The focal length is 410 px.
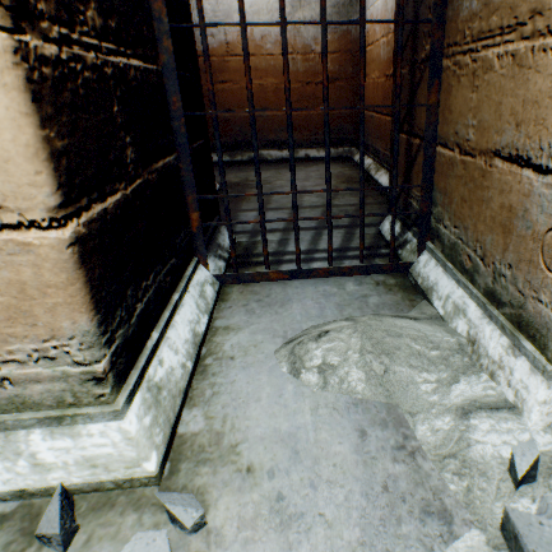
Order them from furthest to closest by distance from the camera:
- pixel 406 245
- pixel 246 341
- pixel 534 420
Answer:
pixel 406 245
pixel 246 341
pixel 534 420

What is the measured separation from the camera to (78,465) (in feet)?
3.29

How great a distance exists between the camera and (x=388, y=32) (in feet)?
11.4

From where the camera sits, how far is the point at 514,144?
3.53 feet

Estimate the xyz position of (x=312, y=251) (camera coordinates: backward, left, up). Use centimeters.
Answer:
(-233, -23, 14)

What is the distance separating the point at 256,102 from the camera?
5365 millimetres

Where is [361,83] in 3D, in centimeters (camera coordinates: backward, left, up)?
(-162, -35, 78)

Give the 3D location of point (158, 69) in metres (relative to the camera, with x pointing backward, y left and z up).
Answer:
(-1.58, 0.42, 0.76)

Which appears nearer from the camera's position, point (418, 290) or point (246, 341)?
point (246, 341)

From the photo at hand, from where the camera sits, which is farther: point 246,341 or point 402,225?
point 402,225

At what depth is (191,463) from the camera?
1046 millimetres

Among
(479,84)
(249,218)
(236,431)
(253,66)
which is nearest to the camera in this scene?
(236,431)

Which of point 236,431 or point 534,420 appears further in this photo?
point 236,431

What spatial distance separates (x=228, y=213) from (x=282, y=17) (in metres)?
0.79

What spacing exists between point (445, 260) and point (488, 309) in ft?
1.37

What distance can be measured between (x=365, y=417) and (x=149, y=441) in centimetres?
56

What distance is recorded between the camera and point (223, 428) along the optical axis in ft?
3.74

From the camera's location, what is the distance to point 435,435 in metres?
1.01

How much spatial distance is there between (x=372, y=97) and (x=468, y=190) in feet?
10.8

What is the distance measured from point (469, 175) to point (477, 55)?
38cm

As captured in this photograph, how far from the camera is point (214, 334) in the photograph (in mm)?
1599

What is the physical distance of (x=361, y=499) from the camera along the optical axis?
2.92 feet

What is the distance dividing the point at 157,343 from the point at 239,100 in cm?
476
